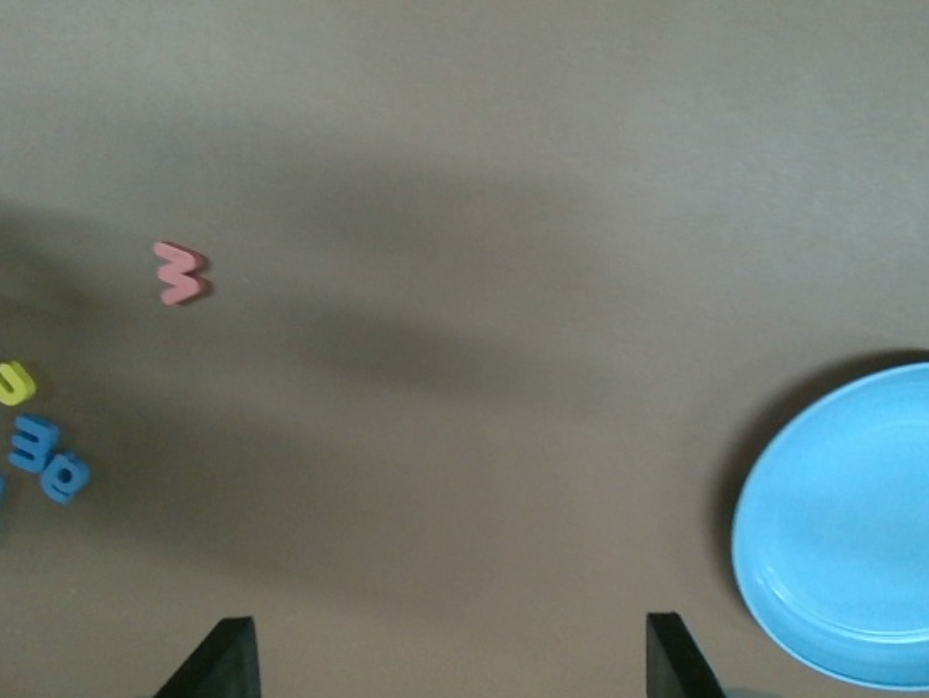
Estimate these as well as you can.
### Would you say the blue plate located at (885, 543) is left or right of the gripper? Tell me briefly.
For the blue plate located at (885, 543), it's right.

### Distance the end effector must still advance to come level with the blue plate located at (885, 543)? Answer in centimeters. Tell me briefly.
20.2cm more.

